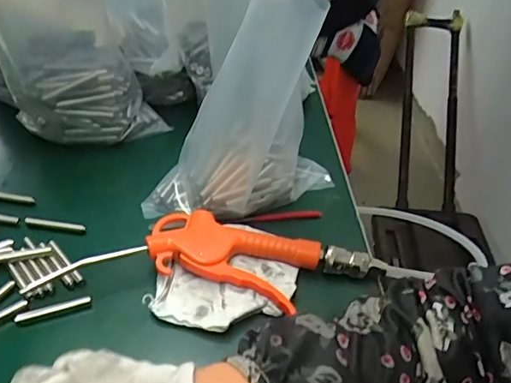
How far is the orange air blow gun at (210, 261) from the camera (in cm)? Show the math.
Opposite edges: (24, 292), (371, 261)
True span ≈ 28.4 cm
Span in pixels = √((371 - 24)² + (292 - 261)²) = 348 px
Focal length ≈ 480 px
Distance from the camera = focal length × true span / span in pixels = 480 × 28.4 / 348 = 39.2 cm
